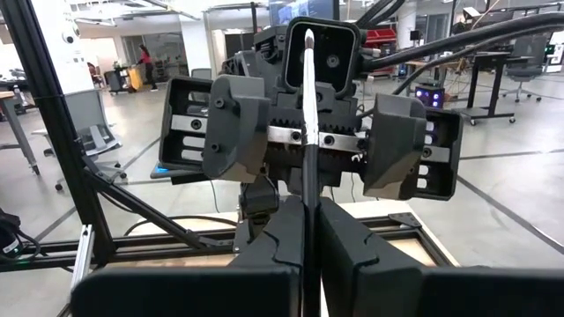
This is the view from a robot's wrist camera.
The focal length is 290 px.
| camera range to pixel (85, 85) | 342.3 centimeters |
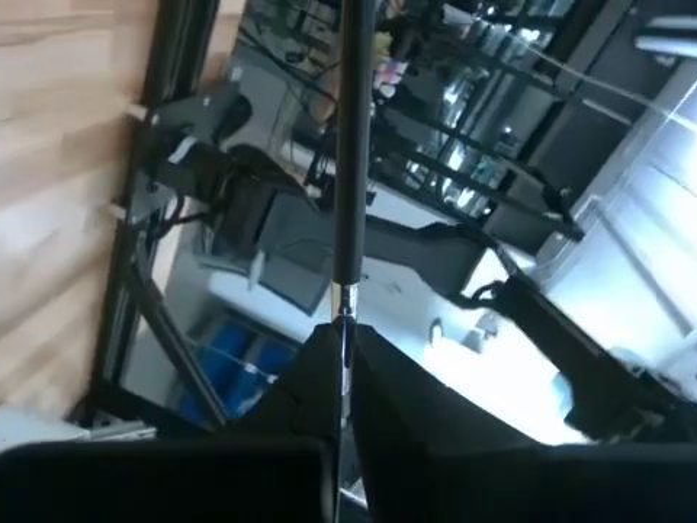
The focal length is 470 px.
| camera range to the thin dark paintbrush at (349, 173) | 9.9 centimeters |
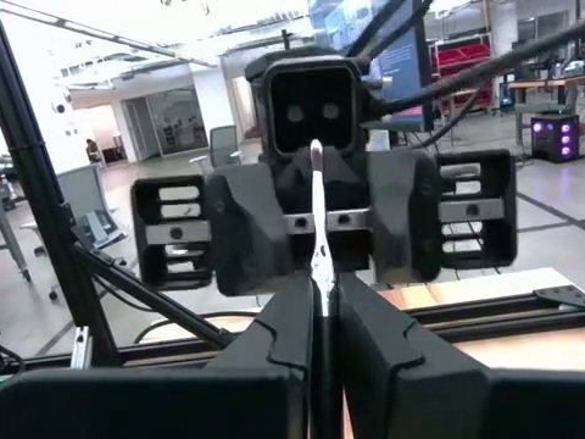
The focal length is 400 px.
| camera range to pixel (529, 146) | 468.5 centimeters |
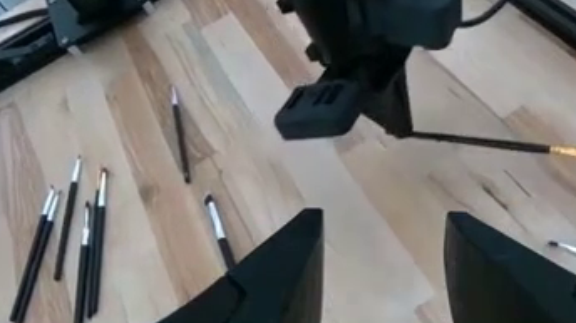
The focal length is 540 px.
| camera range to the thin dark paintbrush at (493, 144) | 43.0 centimeters |
